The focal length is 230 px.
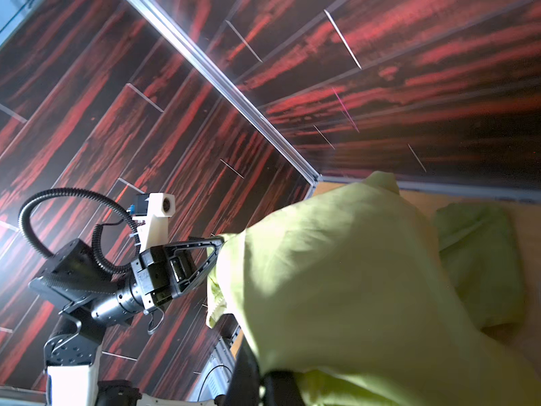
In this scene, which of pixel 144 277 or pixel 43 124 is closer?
pixel 144 277

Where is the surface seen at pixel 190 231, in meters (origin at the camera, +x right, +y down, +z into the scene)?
(-0.280, 0.095, 0.780)

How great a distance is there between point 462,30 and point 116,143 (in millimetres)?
770

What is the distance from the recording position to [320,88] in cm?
53.7

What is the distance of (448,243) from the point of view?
1.636 feet

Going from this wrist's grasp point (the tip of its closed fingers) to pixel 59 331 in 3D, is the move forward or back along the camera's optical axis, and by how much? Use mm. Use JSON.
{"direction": "forward", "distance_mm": 188}

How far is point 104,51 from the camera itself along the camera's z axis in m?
0.588

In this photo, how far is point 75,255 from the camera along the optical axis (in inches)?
10.68

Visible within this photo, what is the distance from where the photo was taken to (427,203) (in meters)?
0.610

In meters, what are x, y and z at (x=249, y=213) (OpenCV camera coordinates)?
(-0.086, 0.041, 0.896)

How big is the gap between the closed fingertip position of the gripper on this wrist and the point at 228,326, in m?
0.916

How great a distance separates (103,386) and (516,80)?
2.734 feet

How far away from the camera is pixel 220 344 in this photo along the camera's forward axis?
0.865 meters

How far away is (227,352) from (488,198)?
0.871 meters

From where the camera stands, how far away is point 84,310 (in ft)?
0.956

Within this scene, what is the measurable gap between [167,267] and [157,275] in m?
0.015

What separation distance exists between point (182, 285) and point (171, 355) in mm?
695

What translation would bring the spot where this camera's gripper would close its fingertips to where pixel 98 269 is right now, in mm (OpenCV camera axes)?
(-224, 33, 196)

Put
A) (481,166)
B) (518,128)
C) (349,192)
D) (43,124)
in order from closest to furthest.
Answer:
1. (349,192)
2. (518,128)
3. (481,166)
4. (43,124)

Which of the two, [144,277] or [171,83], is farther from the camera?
[171,83]

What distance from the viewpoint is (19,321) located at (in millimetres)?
565

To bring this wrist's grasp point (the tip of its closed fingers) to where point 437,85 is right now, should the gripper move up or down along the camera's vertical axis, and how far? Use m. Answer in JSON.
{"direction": "up", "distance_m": 0.234}

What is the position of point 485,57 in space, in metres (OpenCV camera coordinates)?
(0.294, -0.188, 0.324)

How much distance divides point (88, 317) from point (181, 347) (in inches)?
24.76

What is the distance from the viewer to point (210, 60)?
0.701m

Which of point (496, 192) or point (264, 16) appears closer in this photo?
point (264, 16)

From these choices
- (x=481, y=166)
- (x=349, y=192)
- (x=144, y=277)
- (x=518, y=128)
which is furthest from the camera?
(x=481, y=166)
